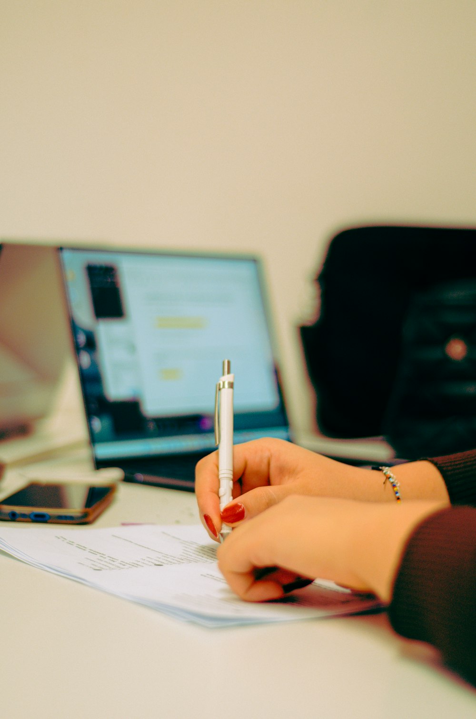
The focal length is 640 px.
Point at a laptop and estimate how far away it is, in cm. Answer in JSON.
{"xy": [168, 355], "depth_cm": 69.3}
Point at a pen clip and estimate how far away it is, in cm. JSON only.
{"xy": [217, 414], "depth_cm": 44.7}
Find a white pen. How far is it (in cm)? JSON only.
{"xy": [225, 437], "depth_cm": 42.8}
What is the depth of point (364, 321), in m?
0.778
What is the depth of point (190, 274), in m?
0.735
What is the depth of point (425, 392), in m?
0.684
